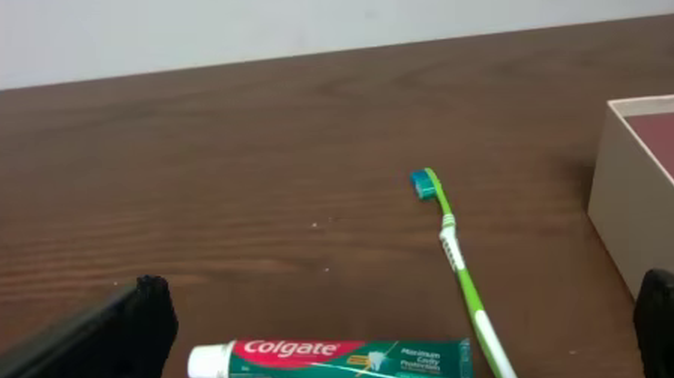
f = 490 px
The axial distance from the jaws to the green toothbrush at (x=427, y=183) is 24.7 centimeters.
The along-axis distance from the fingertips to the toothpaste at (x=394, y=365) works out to 9.5 centimeters.
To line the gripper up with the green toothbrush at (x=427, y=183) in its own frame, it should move 2.6 centimeters to the right and 13.3 centimeters down.
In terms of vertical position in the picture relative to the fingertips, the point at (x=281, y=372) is further down.
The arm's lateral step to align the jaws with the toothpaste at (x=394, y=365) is 0.1 centimeters to the right.
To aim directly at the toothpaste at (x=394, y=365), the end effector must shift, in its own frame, down.
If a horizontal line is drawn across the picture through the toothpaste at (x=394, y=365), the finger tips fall above it.
